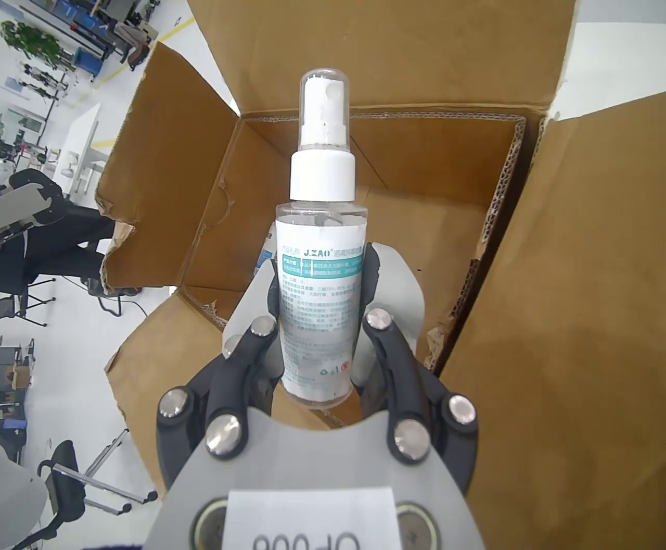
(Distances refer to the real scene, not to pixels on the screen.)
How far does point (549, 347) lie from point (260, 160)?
1.174 feet

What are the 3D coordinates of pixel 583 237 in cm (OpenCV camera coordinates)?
(11.8, -1.3, 10.4)

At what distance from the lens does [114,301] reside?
2171 millimetres

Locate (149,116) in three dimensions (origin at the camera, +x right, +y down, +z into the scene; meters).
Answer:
(-0.166, -0.143, 0.228)

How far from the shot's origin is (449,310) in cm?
27.6

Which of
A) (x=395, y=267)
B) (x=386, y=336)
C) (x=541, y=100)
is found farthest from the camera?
(x=541, y=100)

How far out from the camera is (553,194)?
11.5 centimetres

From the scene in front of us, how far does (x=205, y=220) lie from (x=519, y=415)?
0.35m

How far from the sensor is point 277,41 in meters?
0.19

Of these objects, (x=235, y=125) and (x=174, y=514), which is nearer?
(x=174, y=514)

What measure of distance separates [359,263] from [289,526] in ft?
0.27

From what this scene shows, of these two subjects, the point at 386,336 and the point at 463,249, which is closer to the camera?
the point at 386,336

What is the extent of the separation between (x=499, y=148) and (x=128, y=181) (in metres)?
0.32

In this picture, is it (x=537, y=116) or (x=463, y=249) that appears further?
(x=463, y=249)

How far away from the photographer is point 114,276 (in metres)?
0.26

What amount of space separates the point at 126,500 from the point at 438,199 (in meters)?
2.73

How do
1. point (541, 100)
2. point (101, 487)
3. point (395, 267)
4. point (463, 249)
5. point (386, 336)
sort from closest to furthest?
point (386, 336) < point (395, 267) < point (541, 100) < point (463, 249) < point (101, 487)

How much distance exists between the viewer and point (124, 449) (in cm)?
174.2

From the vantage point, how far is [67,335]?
8.938 feet

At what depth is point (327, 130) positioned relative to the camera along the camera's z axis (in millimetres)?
94

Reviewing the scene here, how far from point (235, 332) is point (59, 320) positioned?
4452mm

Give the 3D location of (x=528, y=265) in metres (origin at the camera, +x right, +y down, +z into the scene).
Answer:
(0.099, -0.001, 0.115)

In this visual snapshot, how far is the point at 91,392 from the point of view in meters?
2.17
